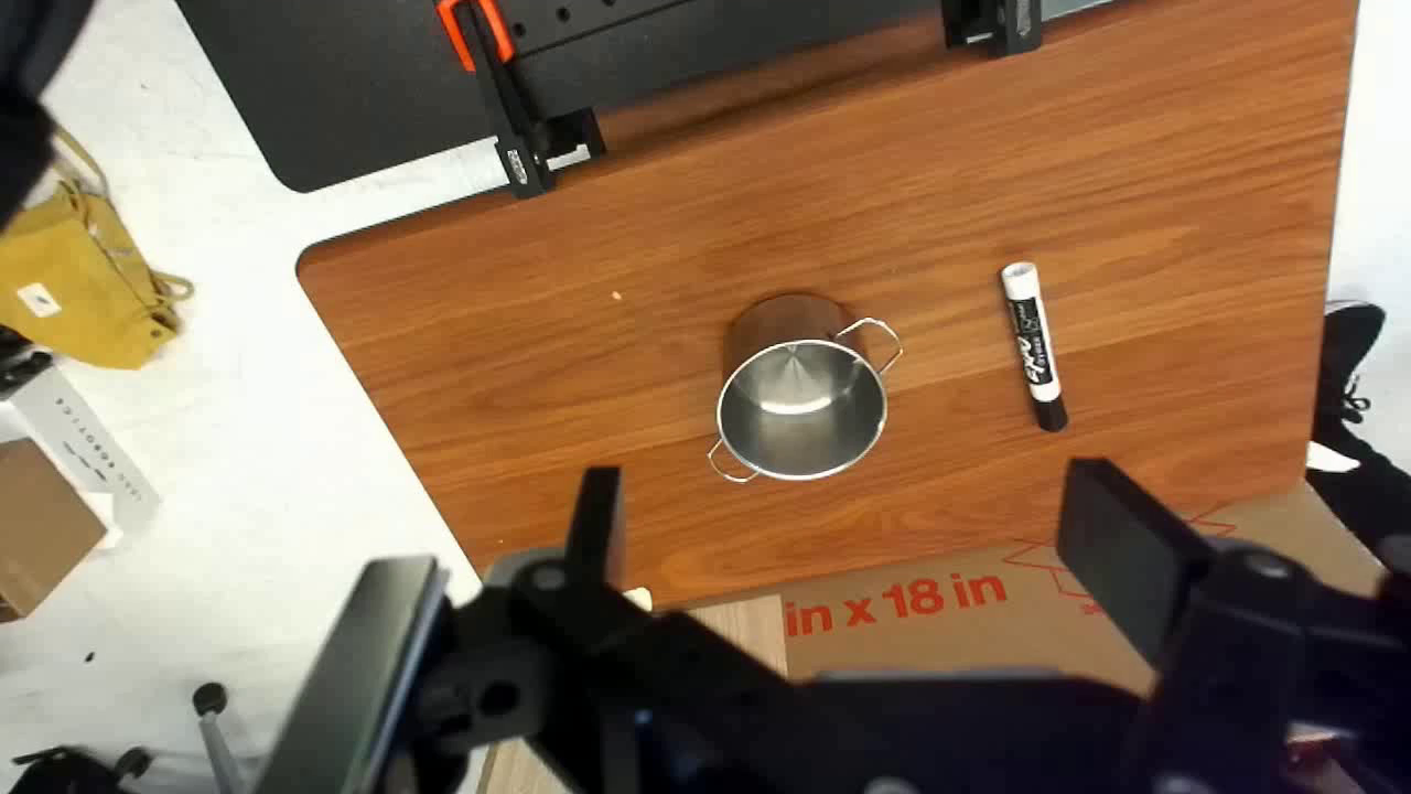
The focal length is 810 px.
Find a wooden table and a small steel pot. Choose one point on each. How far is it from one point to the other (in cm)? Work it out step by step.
Wooden table: at (528, 330), depth: about 52.7 cm
Small steel pot: at (801, 429), depth: about 53.2 cm
Gap across the image: about 19.0 cm
Depth gap = 53.2 - 52.7 = 0.5 cm
Total distance = sqrt(gap across the image^2 + depth gap^2) = sqrt(19.0^2 + 0.5^2) = 19.0 cm
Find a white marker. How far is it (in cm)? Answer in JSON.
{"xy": [1031, 336], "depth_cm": 49.8}
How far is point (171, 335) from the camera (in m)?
1.45
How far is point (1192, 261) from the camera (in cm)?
48.5
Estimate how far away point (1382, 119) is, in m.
1.22
